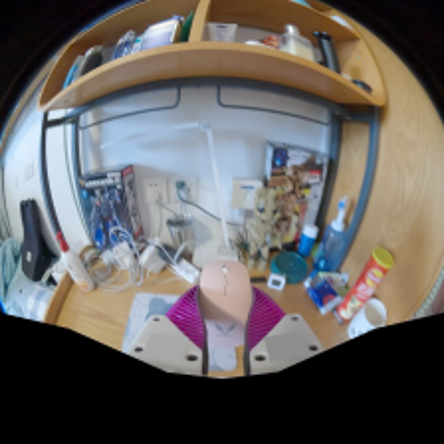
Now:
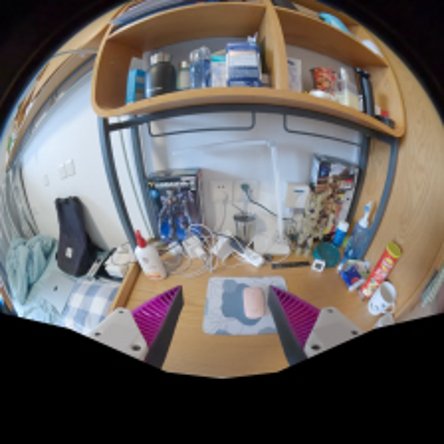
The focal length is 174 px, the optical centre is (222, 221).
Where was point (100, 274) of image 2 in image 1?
[50, 280]
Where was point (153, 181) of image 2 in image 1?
[83, 179]
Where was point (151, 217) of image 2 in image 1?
[86, 221]
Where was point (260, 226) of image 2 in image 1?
[203, 234]
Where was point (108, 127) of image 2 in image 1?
[46, 124]
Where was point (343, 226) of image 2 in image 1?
[311, 231]
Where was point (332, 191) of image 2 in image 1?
[292, 186]
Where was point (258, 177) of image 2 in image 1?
[197, 172]
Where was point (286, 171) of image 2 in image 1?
[232, 164]
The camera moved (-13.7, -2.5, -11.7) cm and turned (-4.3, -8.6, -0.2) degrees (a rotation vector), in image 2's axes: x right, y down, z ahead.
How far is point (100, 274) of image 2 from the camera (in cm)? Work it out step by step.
Same point in image 1: (50, 280)
Lens distortion: too large to triangulate
Depth by eye ≈ 75.9 cm
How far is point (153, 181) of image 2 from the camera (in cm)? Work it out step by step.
Same point in image 1: (83, 179)
Lens distortion: too large to triangulate
Depth by eye ≈ 58.4 cm
